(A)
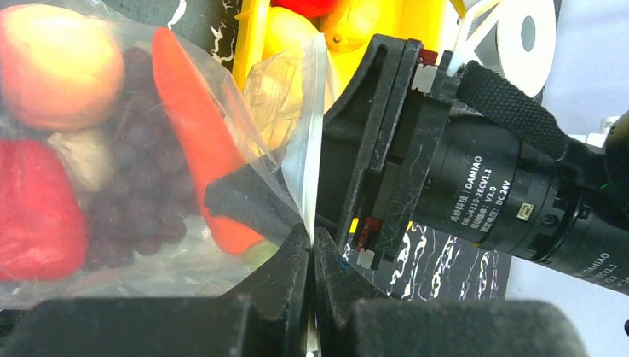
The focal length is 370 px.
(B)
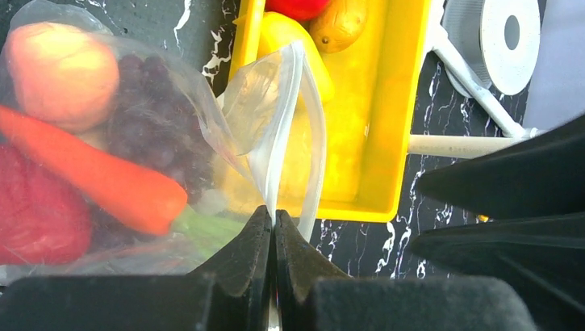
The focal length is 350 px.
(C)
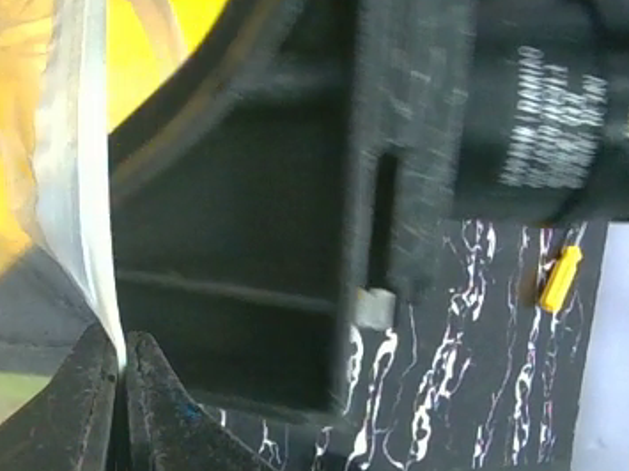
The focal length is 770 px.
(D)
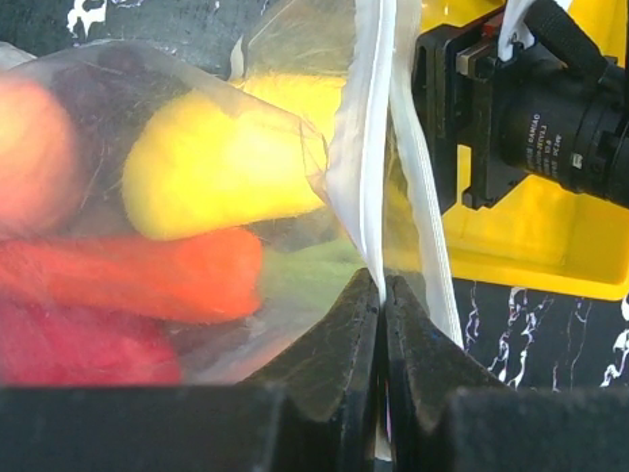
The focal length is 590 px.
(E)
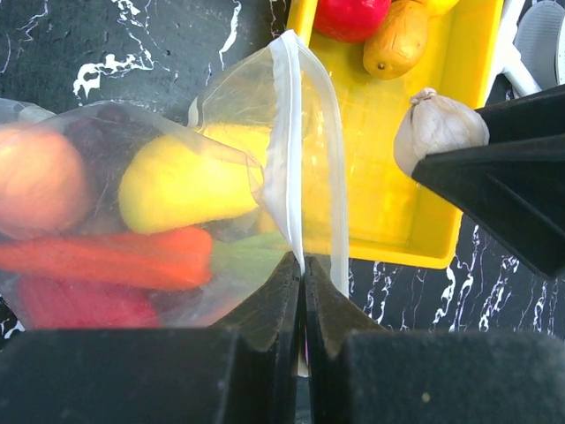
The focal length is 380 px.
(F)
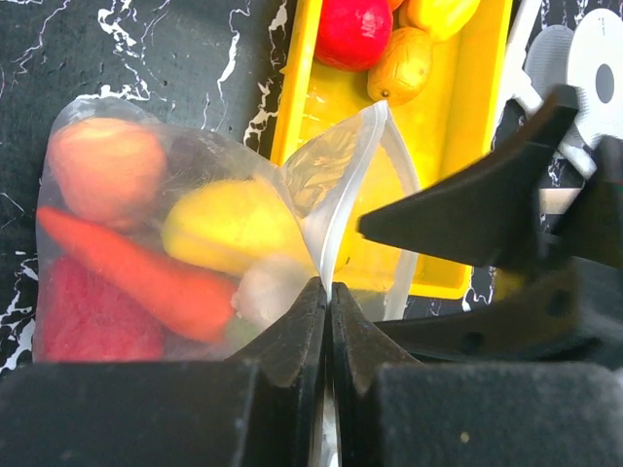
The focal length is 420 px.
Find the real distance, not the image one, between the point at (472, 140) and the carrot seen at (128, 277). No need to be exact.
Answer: 39 cm.
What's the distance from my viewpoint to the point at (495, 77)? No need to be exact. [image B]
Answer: 56 cm.
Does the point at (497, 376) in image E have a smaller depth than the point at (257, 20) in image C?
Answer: Yes.
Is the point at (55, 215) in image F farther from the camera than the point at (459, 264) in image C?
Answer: No.
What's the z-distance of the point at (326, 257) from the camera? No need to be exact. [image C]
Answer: 14 cm.
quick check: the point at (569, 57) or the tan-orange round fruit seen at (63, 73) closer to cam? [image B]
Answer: The tan-orange round fruit seen at (63, 73).
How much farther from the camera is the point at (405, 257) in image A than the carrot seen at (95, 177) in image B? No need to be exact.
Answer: 30 cm.
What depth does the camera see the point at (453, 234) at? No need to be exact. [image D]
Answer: 42 cm.
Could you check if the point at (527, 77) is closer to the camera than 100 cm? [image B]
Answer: Yes.
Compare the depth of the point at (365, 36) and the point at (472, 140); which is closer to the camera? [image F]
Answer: The point at (365, 36).
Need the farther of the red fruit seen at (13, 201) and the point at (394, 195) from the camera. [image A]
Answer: The red fruit seen at (13, 201).
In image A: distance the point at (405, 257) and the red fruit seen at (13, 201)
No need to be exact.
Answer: 47 cm.
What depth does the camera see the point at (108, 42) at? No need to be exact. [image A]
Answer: 28 cm.
